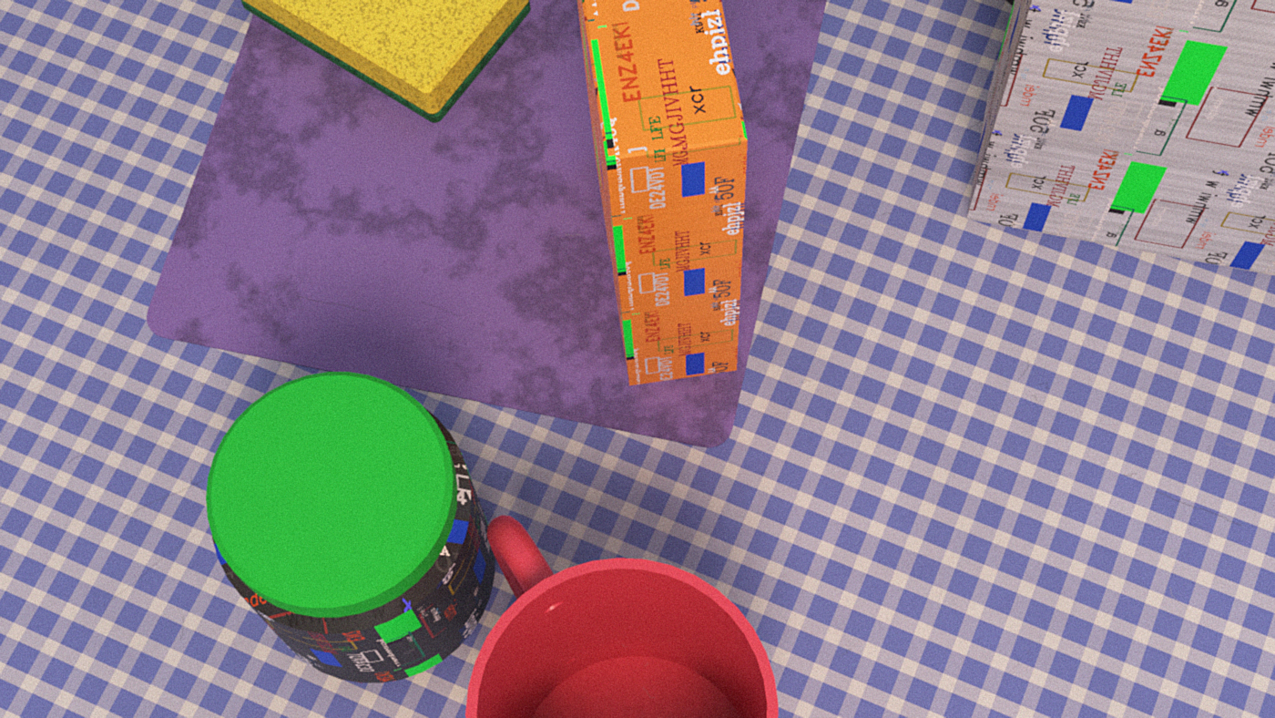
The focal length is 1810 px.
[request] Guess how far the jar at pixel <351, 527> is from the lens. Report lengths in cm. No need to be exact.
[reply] 53 centimeters
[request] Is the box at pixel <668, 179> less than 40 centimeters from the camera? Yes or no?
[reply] no
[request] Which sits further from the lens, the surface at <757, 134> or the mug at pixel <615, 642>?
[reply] the surface at <757, 134>
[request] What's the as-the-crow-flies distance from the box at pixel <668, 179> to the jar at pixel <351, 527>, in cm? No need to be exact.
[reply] 14 centimeters
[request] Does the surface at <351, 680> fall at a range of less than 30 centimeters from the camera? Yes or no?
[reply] no
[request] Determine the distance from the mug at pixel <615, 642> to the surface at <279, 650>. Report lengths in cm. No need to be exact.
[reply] 12 centimeters
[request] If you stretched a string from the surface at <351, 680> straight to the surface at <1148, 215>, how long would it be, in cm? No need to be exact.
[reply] 32 centimeters
